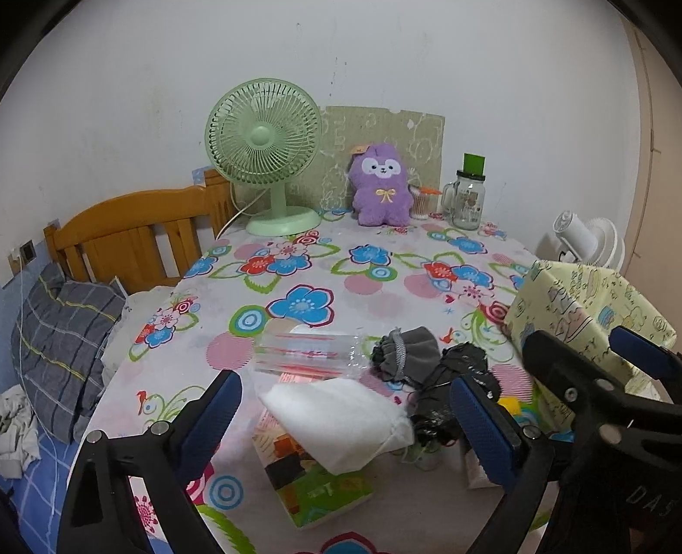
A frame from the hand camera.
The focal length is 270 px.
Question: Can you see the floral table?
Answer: yes

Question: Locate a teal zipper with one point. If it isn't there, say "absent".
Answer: absent

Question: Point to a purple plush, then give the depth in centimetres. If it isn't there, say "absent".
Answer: (381, 186), 56.8 cm

